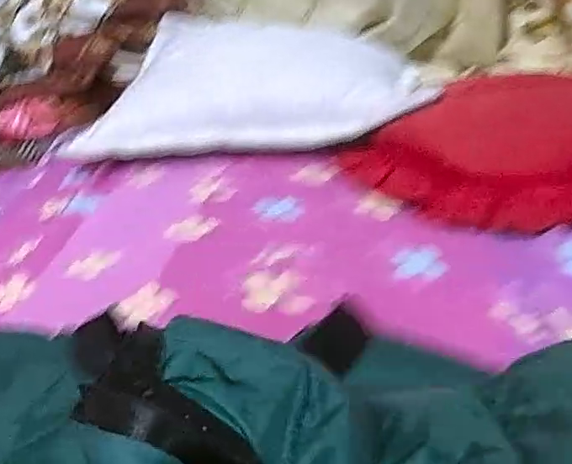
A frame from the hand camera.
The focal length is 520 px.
Measured from the camera, the point at (72, 2) is 81.2 centimeters away.
A string stretched from the point at (286, 151) to the point at (72, 2) would measure 54.5 centimeters.
Looking through the camera, the point at (22, 231) is about 48.4 centimeters away.
The point at (549, 275) lies at roughly 36.0 centimeters from the camera.
Comparing how far the point at (150, 213) and the point at (286, 151) are from the camera, the nearer is the point at (150, 213).
From the lens, the point at (448, 159) is about 44.1 centimeters away.
